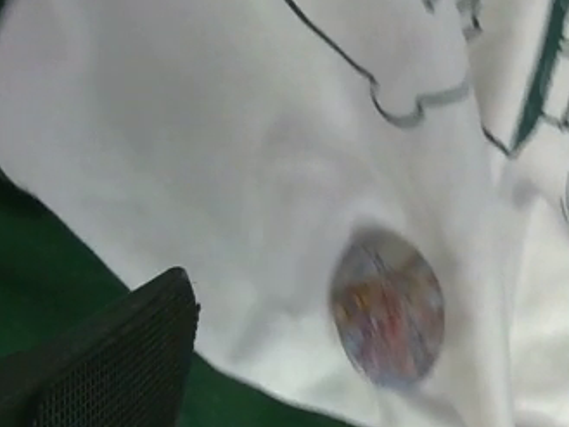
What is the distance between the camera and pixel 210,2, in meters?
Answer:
0.206m
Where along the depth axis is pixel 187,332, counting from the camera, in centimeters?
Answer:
14.4cm
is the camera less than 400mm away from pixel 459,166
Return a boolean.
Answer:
true
